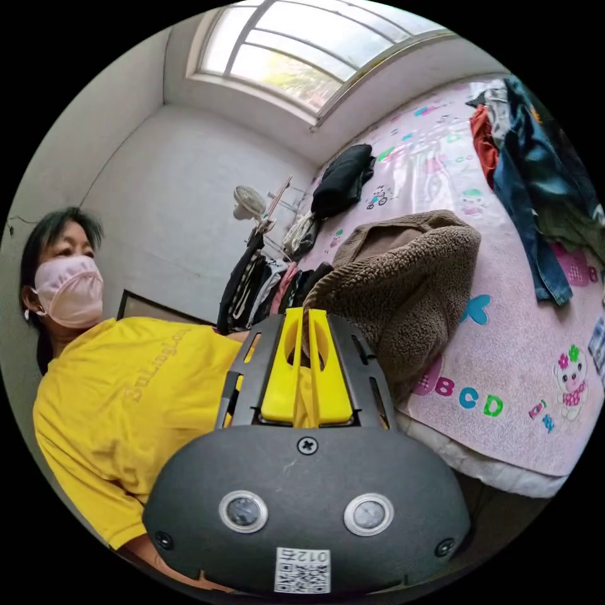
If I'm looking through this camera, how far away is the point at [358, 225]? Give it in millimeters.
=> 754
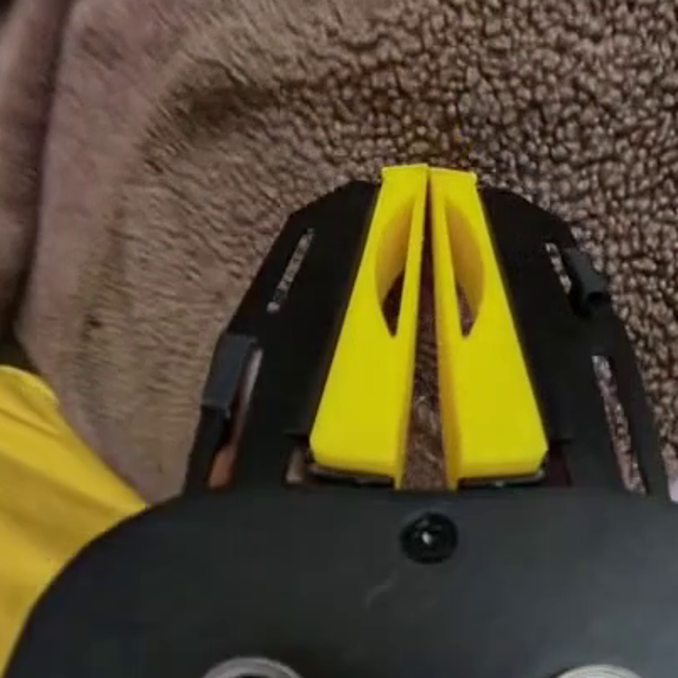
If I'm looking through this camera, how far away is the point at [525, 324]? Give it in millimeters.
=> 78
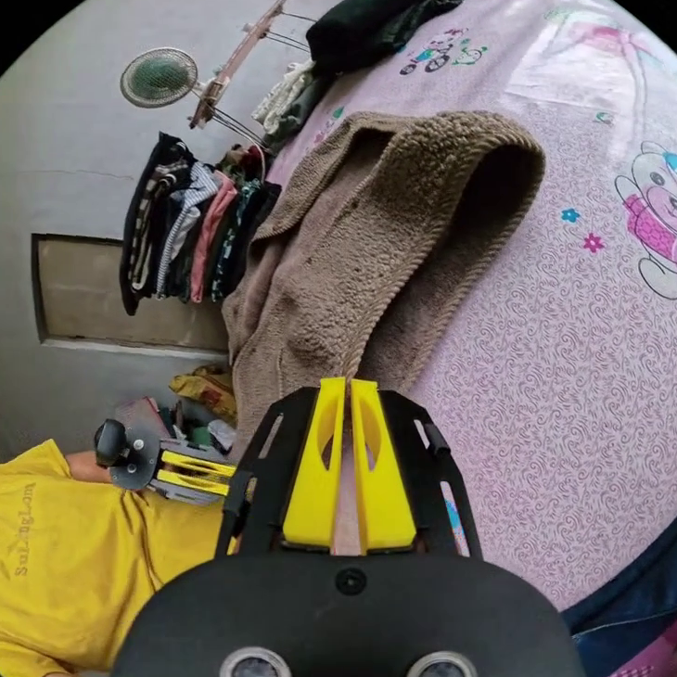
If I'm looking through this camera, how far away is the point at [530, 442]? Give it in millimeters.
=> 134
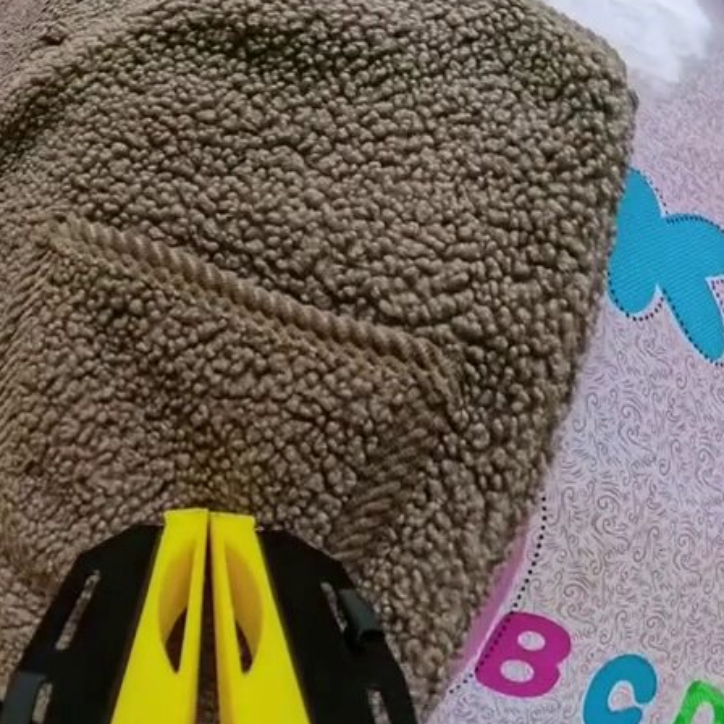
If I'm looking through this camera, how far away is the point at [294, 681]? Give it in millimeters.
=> 62
